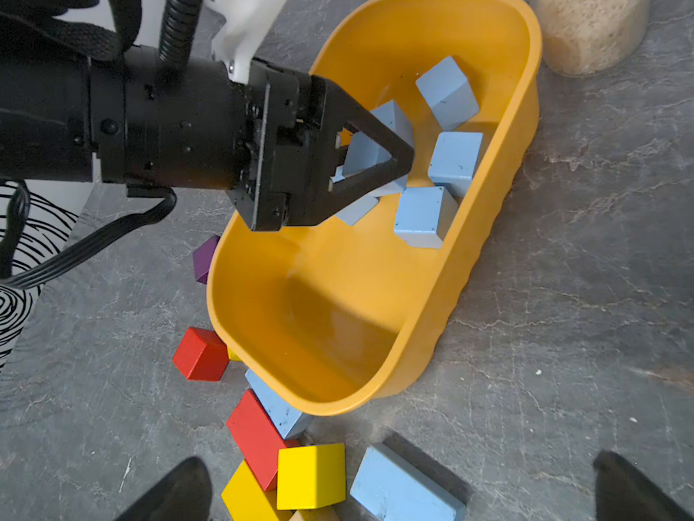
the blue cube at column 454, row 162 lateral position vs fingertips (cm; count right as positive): +3
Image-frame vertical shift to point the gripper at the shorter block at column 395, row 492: down
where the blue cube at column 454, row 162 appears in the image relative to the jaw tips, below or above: above
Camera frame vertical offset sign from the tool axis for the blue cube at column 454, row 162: up
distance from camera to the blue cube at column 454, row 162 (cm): 24
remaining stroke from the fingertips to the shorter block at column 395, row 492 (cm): 8
